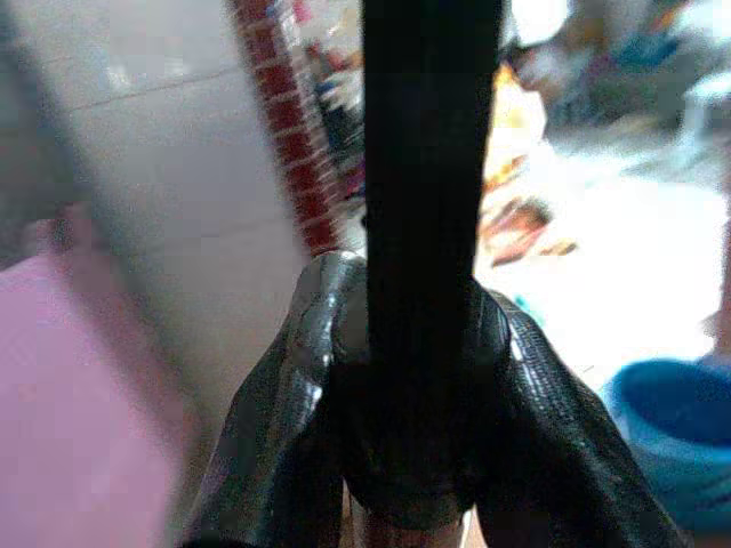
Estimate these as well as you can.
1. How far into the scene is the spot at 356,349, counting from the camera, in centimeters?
6.1
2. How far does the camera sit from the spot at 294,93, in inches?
28.5
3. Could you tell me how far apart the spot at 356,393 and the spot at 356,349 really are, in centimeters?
0.6
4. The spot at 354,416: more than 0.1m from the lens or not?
no
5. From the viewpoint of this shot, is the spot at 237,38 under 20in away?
no
